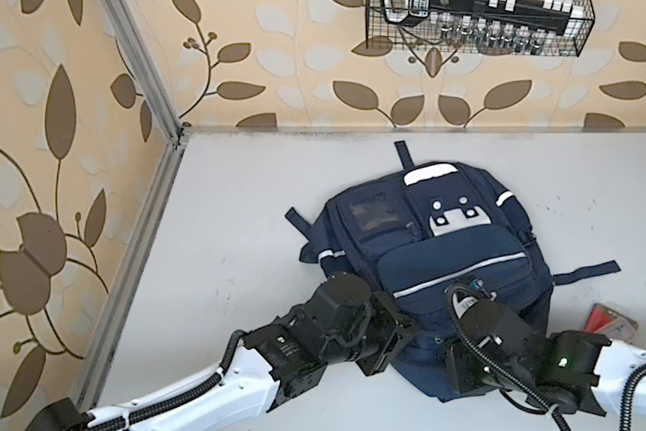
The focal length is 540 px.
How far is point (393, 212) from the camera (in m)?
1.02
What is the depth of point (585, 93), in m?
1.19
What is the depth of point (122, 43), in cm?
106.0
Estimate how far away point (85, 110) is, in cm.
93.1
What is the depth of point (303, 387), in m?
0.61
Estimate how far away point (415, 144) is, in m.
1.22
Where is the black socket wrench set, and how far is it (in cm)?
(475, 12), 87.3 cm
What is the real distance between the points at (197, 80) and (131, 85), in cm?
13.1
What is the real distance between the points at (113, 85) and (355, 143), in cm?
49.3
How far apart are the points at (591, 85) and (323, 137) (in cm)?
60.2
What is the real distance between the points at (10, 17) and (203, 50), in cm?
37.3
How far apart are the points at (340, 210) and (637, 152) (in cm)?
66.7
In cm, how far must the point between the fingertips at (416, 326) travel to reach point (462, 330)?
21.8
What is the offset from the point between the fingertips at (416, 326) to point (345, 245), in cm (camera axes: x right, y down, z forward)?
-12.1, -10.5, 14.9
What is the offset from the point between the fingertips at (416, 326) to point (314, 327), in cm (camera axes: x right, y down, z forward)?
-12.5, -4.6, -18.0
